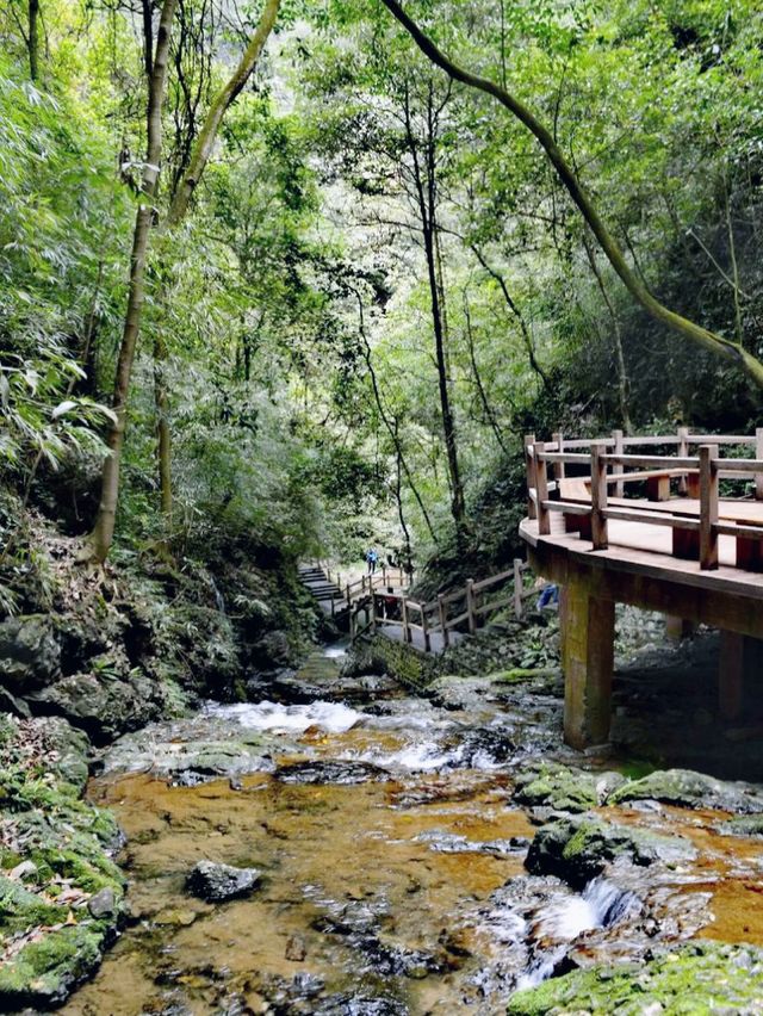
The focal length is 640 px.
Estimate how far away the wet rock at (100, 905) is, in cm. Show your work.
Opposite edges: (105, 887), (105, 919)
True size: about 21.6 cm
Size in the image = 919 - 887 = 32 px
Depth = focal length * true size / size in the image = 640 * 21.6 / 32 = 432.0 cm
